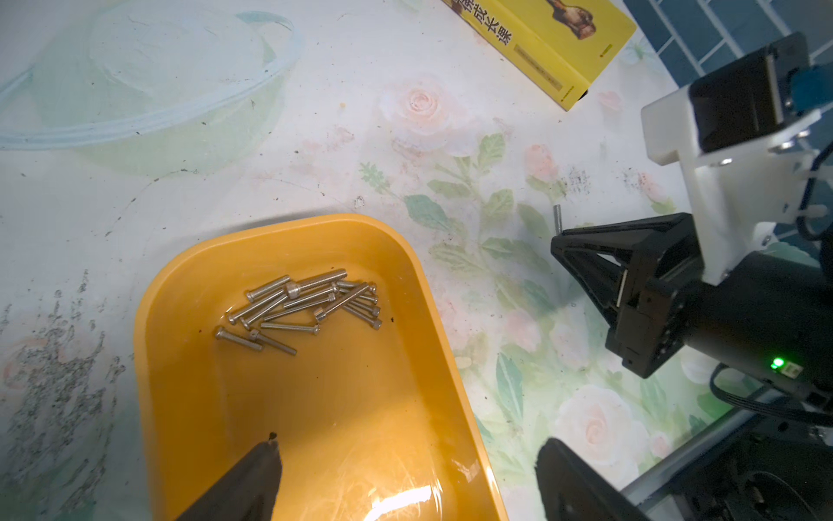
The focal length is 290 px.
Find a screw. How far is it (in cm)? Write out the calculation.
Pixel: (221, 333)
Edges: (216, 330), (256, 350)
Size in the image = √((256 − 216)² + (350 − 330)²) = 45 px
Real size ≈ 3.1 cm
Depth = focal length × real size ÷ size in the image = 290 × 3.1 ÷ 45 = 20.0 cm
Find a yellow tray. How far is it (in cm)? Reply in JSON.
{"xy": [362, 404], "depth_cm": 22.5}
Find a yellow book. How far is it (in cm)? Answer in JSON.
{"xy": [559, 40], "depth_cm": 34.7}
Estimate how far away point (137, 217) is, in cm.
22.7
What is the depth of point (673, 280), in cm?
15.6
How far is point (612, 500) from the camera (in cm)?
6.4
